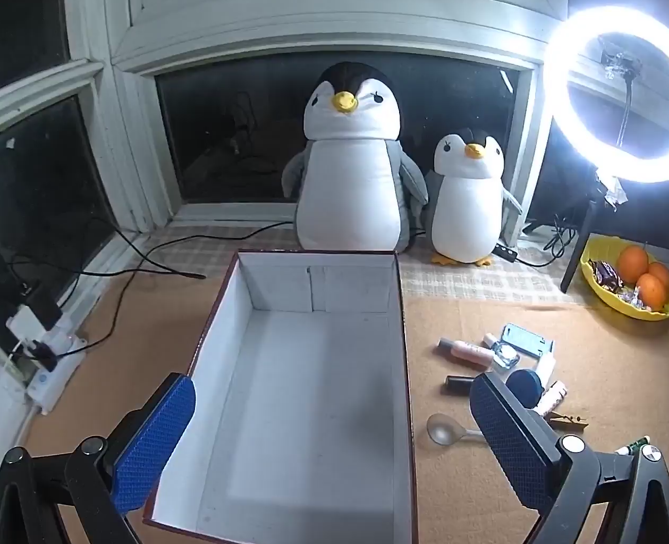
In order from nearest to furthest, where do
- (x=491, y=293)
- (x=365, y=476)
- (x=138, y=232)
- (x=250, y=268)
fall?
(x=365, y=476) < (x=250, y=268) < (x=491, y=293) < (x=138, y=232)

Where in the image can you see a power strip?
[48, 387]

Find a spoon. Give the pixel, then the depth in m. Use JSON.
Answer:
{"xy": [448, 432], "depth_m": 0.296}

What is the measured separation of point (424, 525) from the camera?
0.227m

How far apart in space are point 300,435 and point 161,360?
212 millimetres

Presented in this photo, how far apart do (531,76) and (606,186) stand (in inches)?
8.11

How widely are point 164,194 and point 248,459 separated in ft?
1.778

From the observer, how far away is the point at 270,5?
340 mm

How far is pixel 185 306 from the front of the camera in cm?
45.1

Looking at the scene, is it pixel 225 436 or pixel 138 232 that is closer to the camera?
pixel 225 436

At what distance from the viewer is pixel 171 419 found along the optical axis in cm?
8.5

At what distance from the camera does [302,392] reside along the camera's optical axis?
1.136 ft

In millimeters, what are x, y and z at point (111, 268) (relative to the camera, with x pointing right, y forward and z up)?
(-425, 517, 9)

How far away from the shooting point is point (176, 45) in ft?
1.255

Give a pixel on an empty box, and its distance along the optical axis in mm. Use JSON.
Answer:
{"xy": [406, 405], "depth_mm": 234}

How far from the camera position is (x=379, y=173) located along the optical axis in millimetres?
427

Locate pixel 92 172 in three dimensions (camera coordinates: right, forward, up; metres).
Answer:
(-0.467, 0.483, 0.197)

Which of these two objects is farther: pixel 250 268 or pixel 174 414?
pixel 250 268

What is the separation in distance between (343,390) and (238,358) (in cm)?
13.5

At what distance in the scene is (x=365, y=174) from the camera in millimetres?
424
